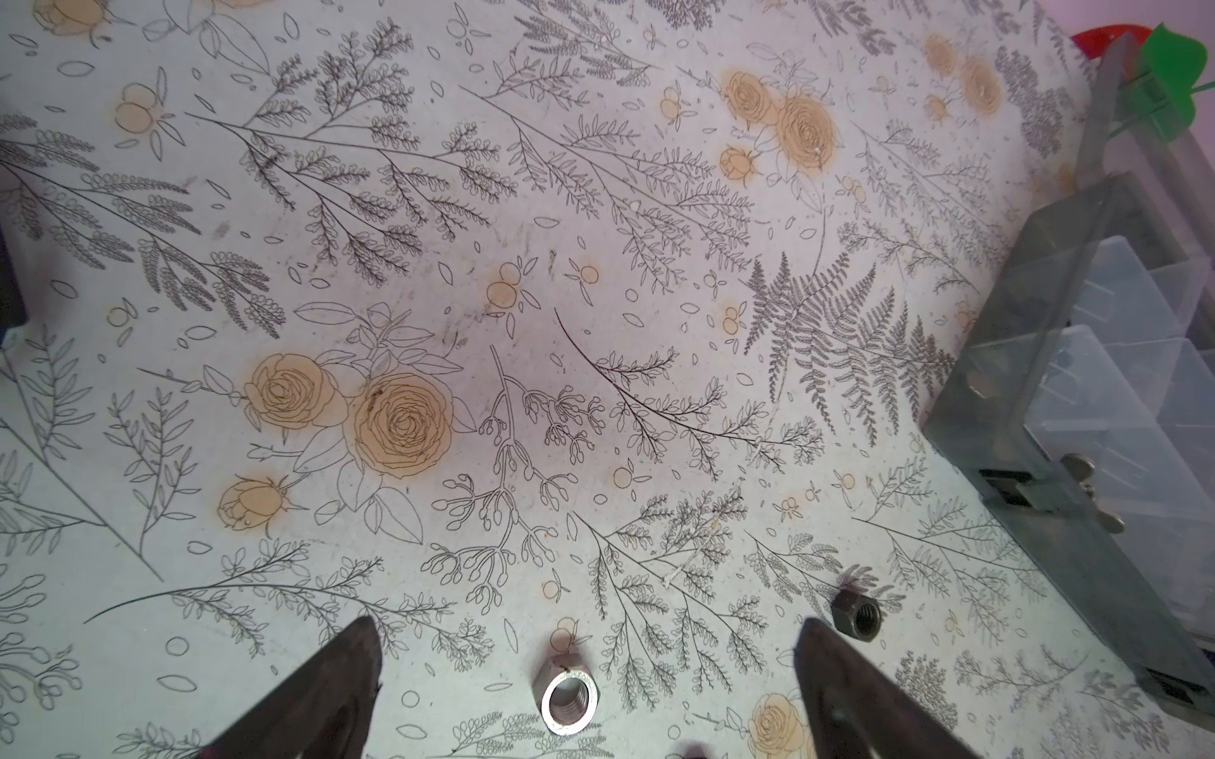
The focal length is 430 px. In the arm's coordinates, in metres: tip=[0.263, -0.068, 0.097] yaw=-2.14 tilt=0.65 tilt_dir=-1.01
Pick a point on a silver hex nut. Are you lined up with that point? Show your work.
Silver hex nut: pixel (568, 696)
Going straight down, the gripper lands at: (520, 553)
Offset right in the picture ≈ 0.020 m
Offset up in the picture ≈ -0.053 m
Picture right, in the arm's axes = (cos(yaw), sin(yaw)) = (cos(-2.14), sin(-2.14)) = (-0.539, -0.842)
Picture up, in the arm's axes = (-sin(yaw), cos(yaw)) = (0.842, -0.539)
Move = offset right × picture right + offset up × picture up = 0.020 × (-0.539, -0.842) + (-0.053) × (0.842, -0.539) = (-0.055, 0.012) m
New position = tip + move = (0.263, -0.068) + (-0.055, 0.012) = (0.208, -0.056) m
Length of the move = √((-0.055)² + 0.012²) = 0.056 m
Lined up (within 0.02 m)? 0.056 ≥ 0.02, so no
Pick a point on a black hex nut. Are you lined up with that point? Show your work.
Black hex nut: pixel (856, 617)
Going straight down, the gripper lands at: (520, 553)
Offset right in the picture ≈ 0.179 m
Offset up in the picture ≈ -0.044 m
Picture right, in the arm's axes = (cos(yaw), sin(yaw)) = (cos(-2.14), sin(-2.14)) = (-0.539, -0.842)
Picture up, in the arm's axes = (-sin(yaw), cos(yaw)) = (0.842, -0.539)
Move = offset right × picture right + offset up × picture up = 0.179 × (-0.539, -0.842) + (-0.044) × (0.842, -0.539) = (-0.134, -0.127) m
New position = tip + move = (0.263, -0.068) + (-0.134, -0.127) = (0.129, -0.195) m
Length of the move = √((-0.134)² + (-0.127)²) = 0.185 m
Lined up (within 0.02 m)? 0.185 ≥ 0.02, so no
